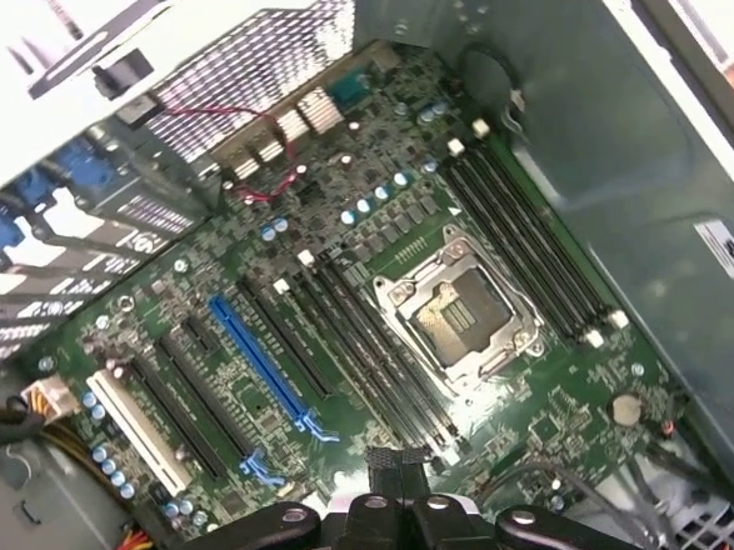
Query: What distance separates the spot at 179,10 from the camera?
Result: 16.3 cm
Query: please estimate depth for the spot at 695,494
Result: 33.6 cm
Query: Could you tell me how far apart the spot at 315,295 and the spot at 179,10 really are?
Result: 17.9 cm
Query: Can you see whether the spot at 363,534 or the spot at 315,295 is farther from the camera?
Result: The spot at 315,295
Query: Give the depth of the spot at 709,465 relative to the camera.
Result: 33.7 cm
Query: Please determine how far apart the spot at 363,534 and the spot at 81,351 are.
Result: 27.9 cm
Query: How far into the scene is the spot at 81,351, counting from the camera?
Result: 30.3 cm
